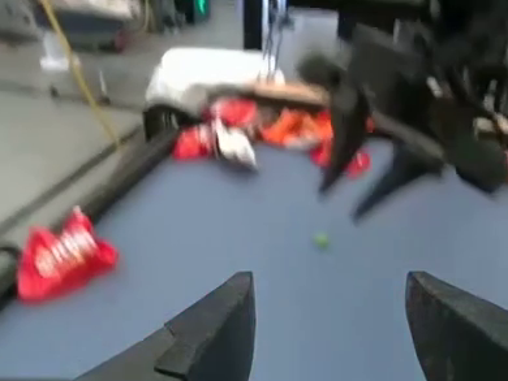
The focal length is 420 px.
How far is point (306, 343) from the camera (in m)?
0.322
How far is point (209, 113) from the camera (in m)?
0.599
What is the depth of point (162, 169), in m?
0.515
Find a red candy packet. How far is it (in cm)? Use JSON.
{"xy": [64, 258], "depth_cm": 34.3}
